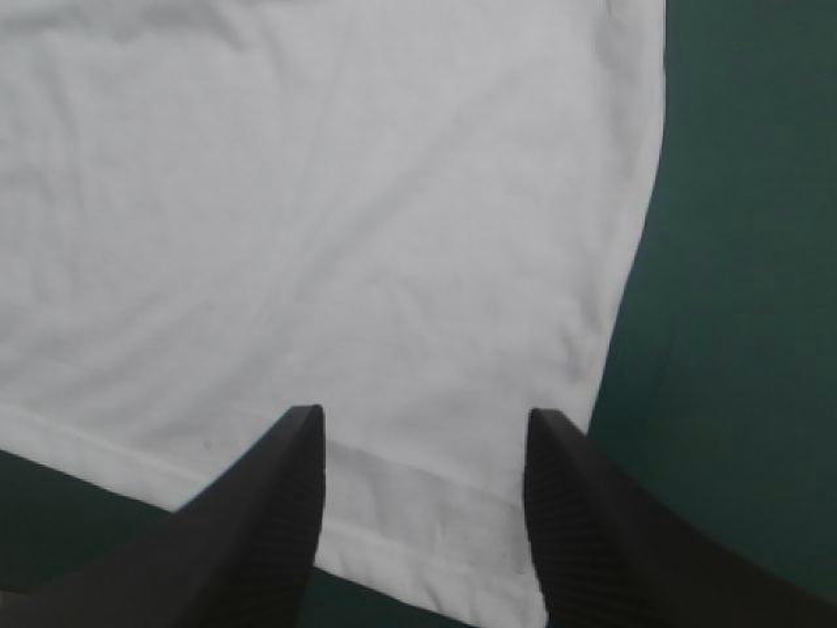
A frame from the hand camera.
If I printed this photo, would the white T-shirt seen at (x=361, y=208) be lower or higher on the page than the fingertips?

Higher

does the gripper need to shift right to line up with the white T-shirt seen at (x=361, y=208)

No

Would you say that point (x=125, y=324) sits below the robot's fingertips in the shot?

No

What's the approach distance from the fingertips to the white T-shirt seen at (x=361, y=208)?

7.2 in

